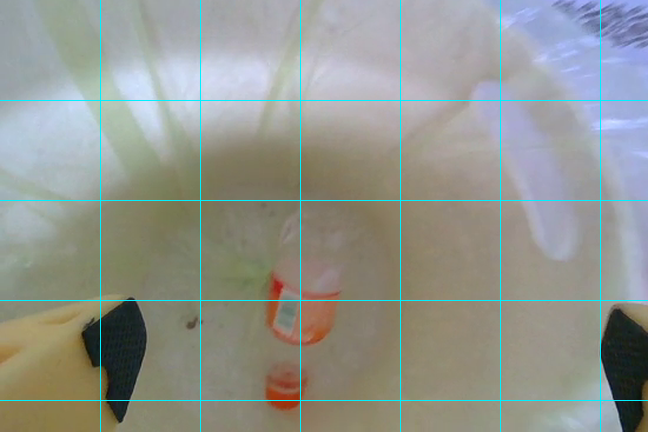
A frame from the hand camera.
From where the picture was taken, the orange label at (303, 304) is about 0.391m away.
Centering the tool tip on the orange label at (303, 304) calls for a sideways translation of 0.058m to the left.
